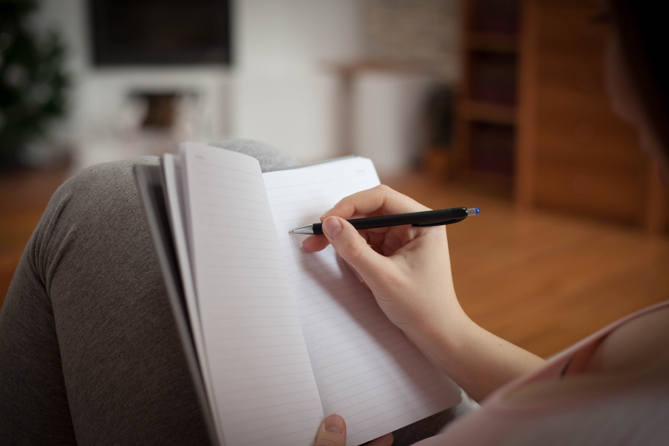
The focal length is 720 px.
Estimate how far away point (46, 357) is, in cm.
46.6
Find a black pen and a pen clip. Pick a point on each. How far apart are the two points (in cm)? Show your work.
Black pen: at (401, 219), depth ≈ 48.9 cm
Pen clip: at (437, 223), depth ≈ 49.7 cm
Gap in the image plane ≈ 2.7 cm
Depth gap = 49.7 - 48.9 = 0.8 cm
Distance = √(gap in the image plane² + depth gap²) = √(2.7² + 0.8²) = 2.8 cm
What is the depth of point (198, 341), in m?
0.370
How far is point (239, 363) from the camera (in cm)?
38.8
